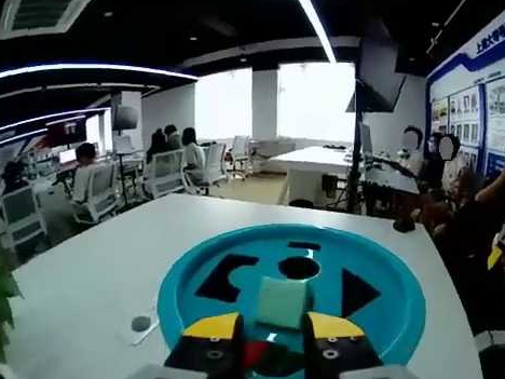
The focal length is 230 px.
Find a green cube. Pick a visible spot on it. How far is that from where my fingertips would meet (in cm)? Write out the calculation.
Where the fingertips would meet: at (262, 303), depth ≈ 12.4 cm
Green cube: at (283, 302), depth ≈ 12.7 cm
Ahead = object depth − fingertip depth = 12.7 − 12.4 = 0.3 cm
Right of the fingertips ≈ 1.2 cm
Down from the fingertips ≈ 0.1 cm
Total distance = √(ahead² + right² + down²) = √(0.3² + 1.2² + 0.1²) = 1.2 cm
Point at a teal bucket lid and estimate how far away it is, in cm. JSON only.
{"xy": [394, 315], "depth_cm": 12.3}
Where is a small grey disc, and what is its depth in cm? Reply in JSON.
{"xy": [140, 325], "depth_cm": 32.8}
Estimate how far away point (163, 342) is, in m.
0.30
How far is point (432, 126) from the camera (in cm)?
315.8
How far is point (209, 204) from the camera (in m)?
0.95
